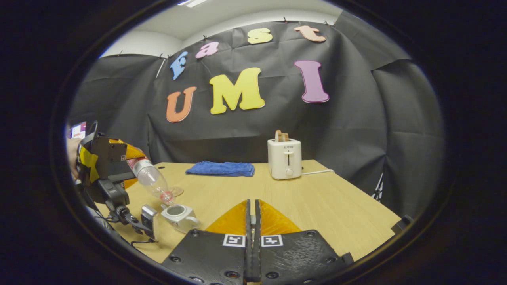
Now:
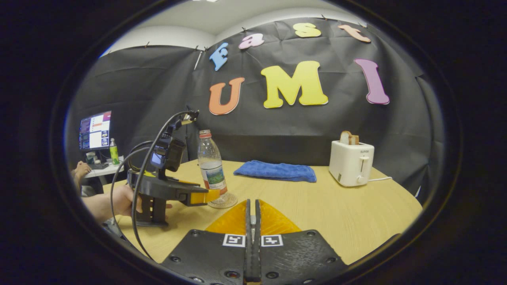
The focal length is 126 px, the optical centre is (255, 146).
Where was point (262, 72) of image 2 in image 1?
[210, 81]
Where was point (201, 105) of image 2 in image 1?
[160, 113]
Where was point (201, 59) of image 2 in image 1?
[163, 68]
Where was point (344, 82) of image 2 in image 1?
[281, 85]
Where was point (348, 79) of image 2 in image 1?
[286, 82]
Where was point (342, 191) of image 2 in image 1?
[274, 184]
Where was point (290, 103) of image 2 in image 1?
[232, 108]
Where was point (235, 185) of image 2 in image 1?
[184, 182]
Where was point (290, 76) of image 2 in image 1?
[233, 83]
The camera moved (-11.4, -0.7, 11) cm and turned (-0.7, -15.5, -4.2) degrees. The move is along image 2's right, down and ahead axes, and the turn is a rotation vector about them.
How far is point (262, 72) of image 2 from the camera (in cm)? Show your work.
In image 1: (210, 81)
Lens distortion: too large to triangulate
Depth: about 69.9 cm
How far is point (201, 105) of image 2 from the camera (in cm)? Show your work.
In image 1: (160, 113)
Lens distortion: too large to triangulate
Depth: about 94.5 cm
